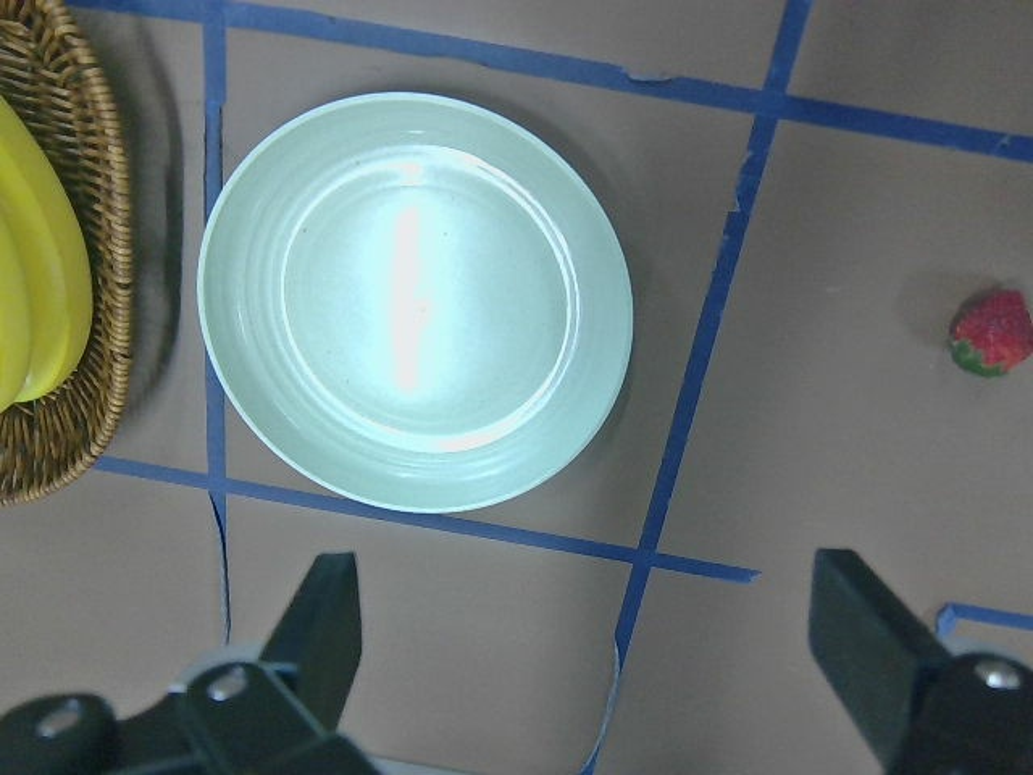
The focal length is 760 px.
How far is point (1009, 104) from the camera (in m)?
0.311
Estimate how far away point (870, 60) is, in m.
0.309
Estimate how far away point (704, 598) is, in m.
0.424
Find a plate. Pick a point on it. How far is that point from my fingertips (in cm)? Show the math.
Where the fingertips would meet: pixel (583, 568), depth ≈ 15.9 cm
Plate: pixel (414, 289), depth ≈ 35.7 cm
Forward = object depth - fingertip depth = 35.7 - 15.9 = 19.8 cm
Right of the fingertips ≈ -6.6 cm
Down from the fingertips ≈ -8.4 cm
Total distance = sqrt(forward^2 + right^2 + down^2) = sqrt(19.8^2 + (-6.6)^2 + (-8.4)^2) = 22.5 cm
